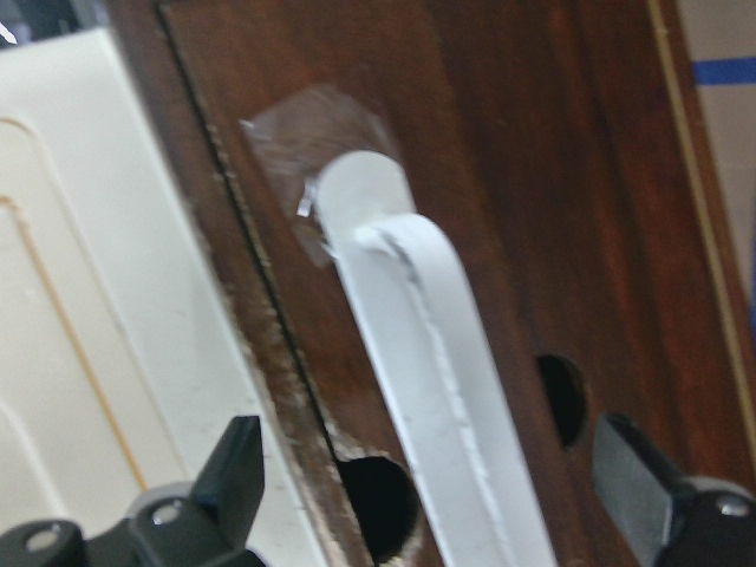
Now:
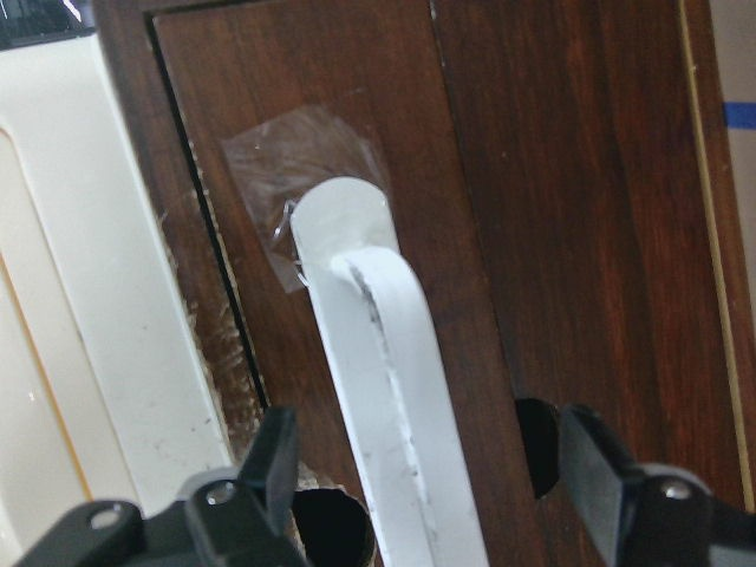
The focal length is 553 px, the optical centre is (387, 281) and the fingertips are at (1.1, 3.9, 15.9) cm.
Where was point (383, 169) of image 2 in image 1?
[394, 141]
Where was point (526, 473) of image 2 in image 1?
[553, 425]
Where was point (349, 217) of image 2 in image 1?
[368, 189]
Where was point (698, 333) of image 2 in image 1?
[692, 281]
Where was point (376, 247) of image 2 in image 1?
[398, 215]
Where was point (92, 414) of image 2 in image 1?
[139, 403]
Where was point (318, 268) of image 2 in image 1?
[344, 240]
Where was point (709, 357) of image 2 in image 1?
[704, 302]
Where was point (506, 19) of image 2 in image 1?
out of view
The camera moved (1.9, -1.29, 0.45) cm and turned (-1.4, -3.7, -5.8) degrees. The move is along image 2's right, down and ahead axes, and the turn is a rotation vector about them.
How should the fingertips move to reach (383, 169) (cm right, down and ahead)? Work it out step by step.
Match in image 1: (394, 141)
Lens distortion: small
Corrected for the turn = (394, 141) rotated by (1.4, 3.7, 5.8) degrees = (445, 129)
Disparity in x = 445 - 383 = 62 px
Pixels from centre = 445 - 387 = 58 px
Depth = (focal length · move right - pixels from centre · move ahead) / disparity = (553 · 1.9 - 58 · 0.45) / 62 = (1050.7 - 26.1) / 62 = 1024.6 / 62 = 16.5 cm
Right of the camera = (x - centre x) · depth / focal length = (383 - 387) · 16.5 / 553 = -0.1 cm
Down from the camera = (y - centre y) · depth / focal length = (169 - 281) · 16.5 / 553 = -3.3 cm
Offset = (right, down, depth) - fingertips = (-0.1, -3.3, 16.5) - (1.1, 3.9, 15.9) = (-1.2, -7.2, 0.6) cm
Between the fingers? no
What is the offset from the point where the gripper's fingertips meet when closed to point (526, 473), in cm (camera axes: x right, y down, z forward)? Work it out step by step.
Match in image 1: (553, 425)
Lens distortion: small
Corrected for the turn = (553, 425) rotated by (1.4, 3.7, 5.8) degrees = (576, 432)
Disparity in x = 576 - 526 = 50 px
Pixels from centre = 576 - 387 = 189 px
Depth = (focal length · move right - pixels from centre · move ahead) / disparity = (553 · 1.9 - 189 · 0.45) / 50 = (1050.7 - 85.05) / 50 = 965.65 / 50 = 19.3 cm
Right of the camera = (x - centre x) · depth / focal length = (526 - 387) · 19.3 / 553 = 4.9 cm
Down from the camera = (y - centre y) · depth / focal length = (473 - 281) · 19.3 / 553 = 6.7 cm
Offset = (right, down, depth) - fingertips = (4.9, 6.7, 19.3) - (1.1, 3.9, 15.9) = (3.8, 2.8, 3.4) cm
Between the fingers? no
